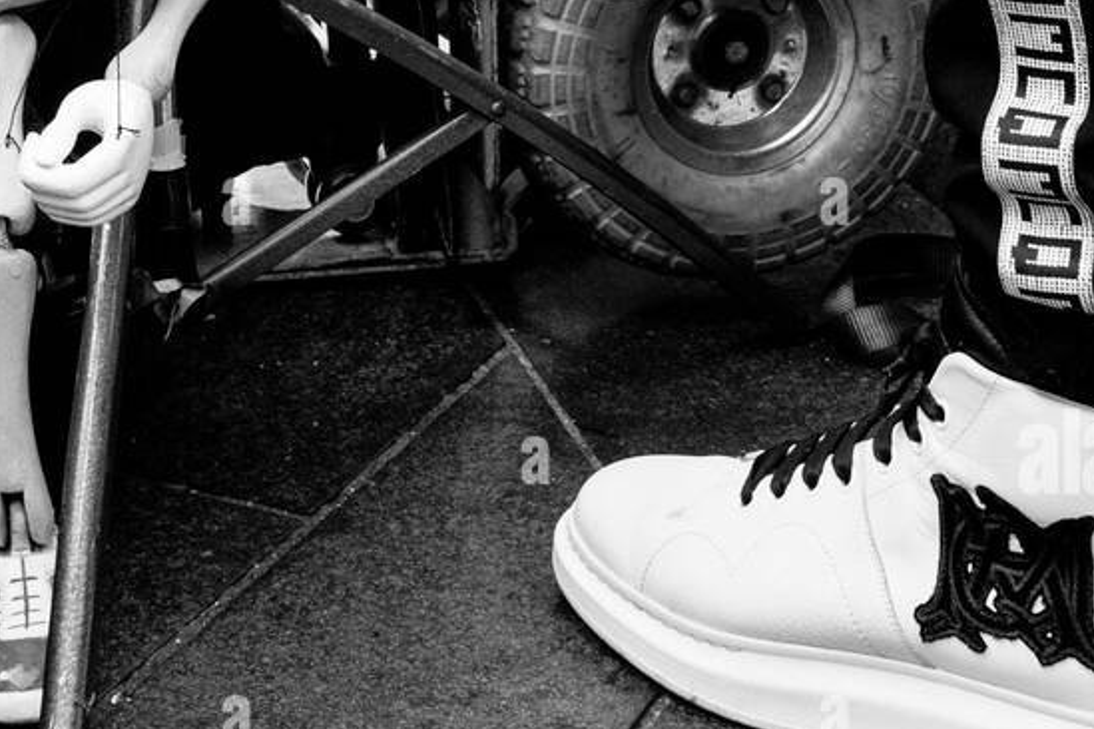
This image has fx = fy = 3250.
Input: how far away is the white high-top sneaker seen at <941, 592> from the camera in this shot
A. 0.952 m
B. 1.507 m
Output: B
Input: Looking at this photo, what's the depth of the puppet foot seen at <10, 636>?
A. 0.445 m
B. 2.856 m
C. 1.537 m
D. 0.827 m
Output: C
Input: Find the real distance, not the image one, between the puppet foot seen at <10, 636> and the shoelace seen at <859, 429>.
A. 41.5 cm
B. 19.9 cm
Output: A
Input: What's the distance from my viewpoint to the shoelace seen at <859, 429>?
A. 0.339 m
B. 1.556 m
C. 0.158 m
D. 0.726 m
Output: B
